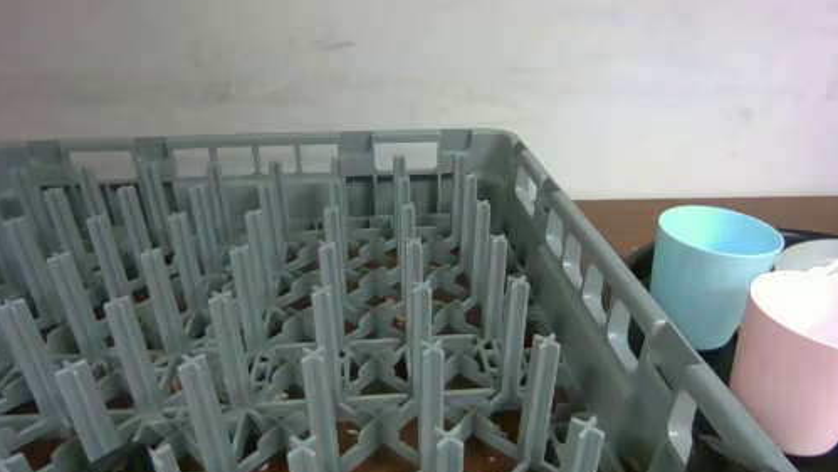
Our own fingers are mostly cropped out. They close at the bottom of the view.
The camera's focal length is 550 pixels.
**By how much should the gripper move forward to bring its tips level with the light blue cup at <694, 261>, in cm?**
The light blue cup at <694, 261> is 24.9 centimeters ahead.

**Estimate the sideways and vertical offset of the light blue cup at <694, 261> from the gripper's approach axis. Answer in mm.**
Aligning the claw with the light blue cup at <694, 261> in the end effector's frame takes 174 millimeters right and 74 millimeters down.

